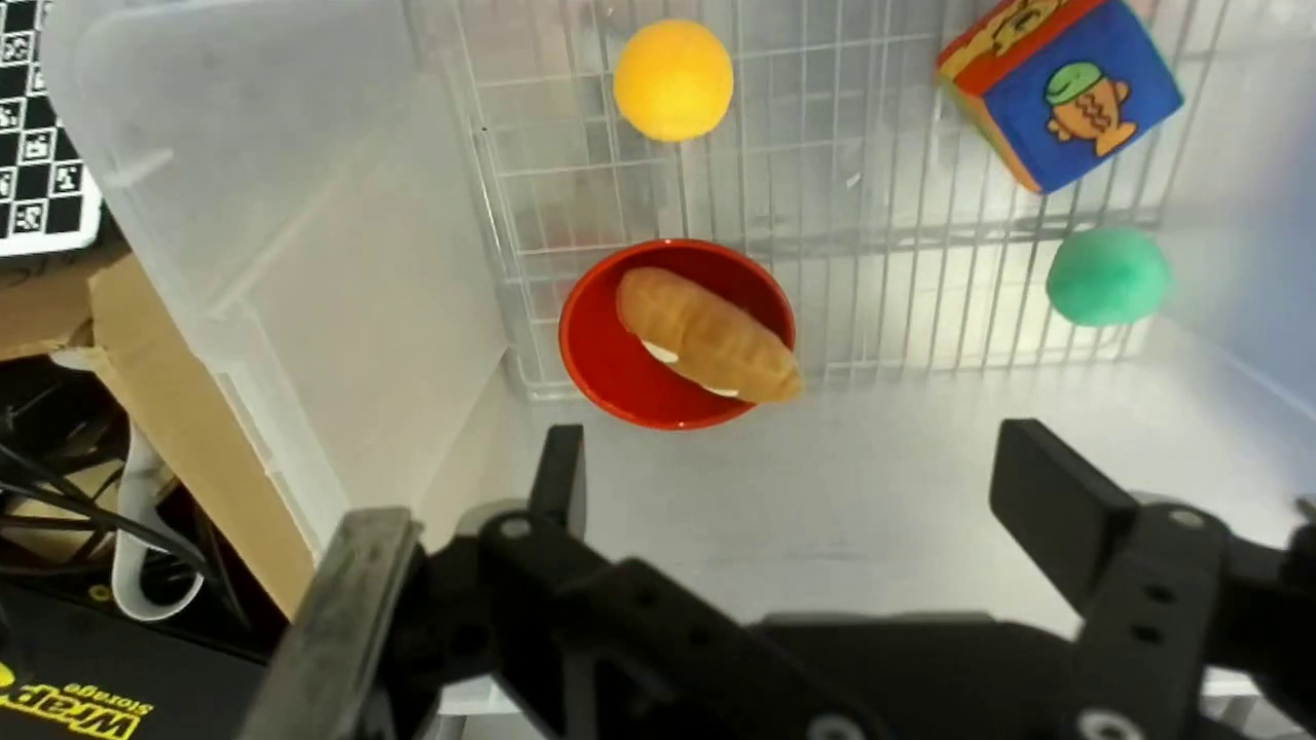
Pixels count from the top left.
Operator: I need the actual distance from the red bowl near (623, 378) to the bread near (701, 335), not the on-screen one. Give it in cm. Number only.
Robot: 8.9
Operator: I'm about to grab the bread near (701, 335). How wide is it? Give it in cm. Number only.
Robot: 5.6
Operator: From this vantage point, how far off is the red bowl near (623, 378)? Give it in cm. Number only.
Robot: 55.6
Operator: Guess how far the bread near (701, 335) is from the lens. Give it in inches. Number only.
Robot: 19.4
